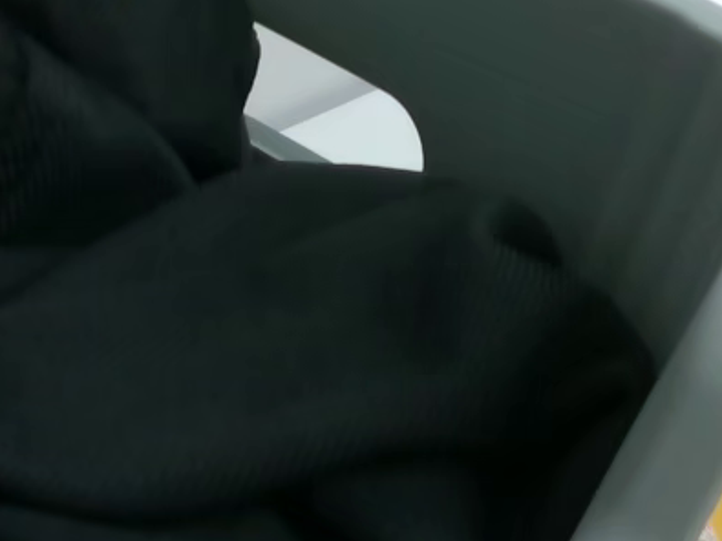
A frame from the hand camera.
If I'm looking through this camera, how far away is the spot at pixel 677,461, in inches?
I'd estimate 4.3 inches.

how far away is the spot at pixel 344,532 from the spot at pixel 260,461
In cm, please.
Roughly 1.4 centimetres in a straight line.

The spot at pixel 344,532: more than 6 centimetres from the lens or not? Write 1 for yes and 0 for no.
1

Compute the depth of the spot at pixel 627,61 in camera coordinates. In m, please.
0.171 metres.

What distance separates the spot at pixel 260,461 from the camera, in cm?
About 13.7 centimetres from the camera.

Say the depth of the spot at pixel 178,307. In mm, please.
I'd say 158 millimetres.

